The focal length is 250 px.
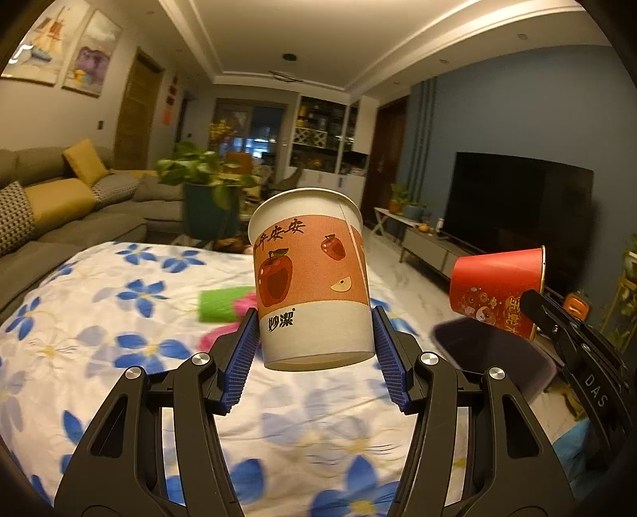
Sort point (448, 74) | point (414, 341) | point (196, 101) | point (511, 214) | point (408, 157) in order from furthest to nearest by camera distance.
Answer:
point (196, 101) → point (408, 157) → point (448, 74) → point (511, 214) → point (414, 341)

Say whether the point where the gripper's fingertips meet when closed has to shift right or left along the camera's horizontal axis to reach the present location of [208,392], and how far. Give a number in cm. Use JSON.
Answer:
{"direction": "left", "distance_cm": 3.3}

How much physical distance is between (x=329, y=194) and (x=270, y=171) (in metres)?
3.738

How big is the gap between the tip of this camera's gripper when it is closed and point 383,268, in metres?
2.216

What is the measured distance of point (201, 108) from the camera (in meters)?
3.931

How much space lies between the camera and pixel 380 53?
2403 mm

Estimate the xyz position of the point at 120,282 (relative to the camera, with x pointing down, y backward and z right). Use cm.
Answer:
(4.8, -30.4, -32.5)

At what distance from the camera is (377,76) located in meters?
3.046

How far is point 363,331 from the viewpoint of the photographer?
94 millimetres

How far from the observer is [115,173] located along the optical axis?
155.8cm

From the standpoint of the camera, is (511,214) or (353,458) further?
(511,214)

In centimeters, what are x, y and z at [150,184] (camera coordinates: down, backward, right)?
(-61.9, -171.8, -146.5)

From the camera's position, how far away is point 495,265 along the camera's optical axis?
0.502 feet

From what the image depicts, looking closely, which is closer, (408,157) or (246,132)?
(408,157)

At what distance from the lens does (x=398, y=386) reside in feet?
0.230

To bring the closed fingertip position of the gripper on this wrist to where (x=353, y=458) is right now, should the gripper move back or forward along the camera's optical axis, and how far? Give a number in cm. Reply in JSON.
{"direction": "forward", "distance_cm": 2.1}

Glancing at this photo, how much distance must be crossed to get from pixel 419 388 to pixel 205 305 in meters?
0.307

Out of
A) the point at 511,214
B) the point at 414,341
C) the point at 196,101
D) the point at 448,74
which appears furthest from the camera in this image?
the point at 196,101

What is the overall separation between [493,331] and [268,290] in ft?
1.775

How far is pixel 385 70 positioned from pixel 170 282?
3.951 metres

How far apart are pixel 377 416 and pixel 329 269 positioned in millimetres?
183

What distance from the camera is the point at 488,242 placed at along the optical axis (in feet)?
5.276

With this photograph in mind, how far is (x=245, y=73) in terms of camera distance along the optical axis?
142.76 inches

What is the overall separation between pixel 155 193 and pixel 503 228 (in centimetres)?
284.5

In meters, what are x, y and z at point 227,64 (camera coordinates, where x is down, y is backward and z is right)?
(-3.440, -3.167, -1.592)

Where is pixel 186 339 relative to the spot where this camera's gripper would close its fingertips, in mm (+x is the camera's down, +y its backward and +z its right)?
(69, -124, -159)

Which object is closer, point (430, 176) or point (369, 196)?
point (430, 176)
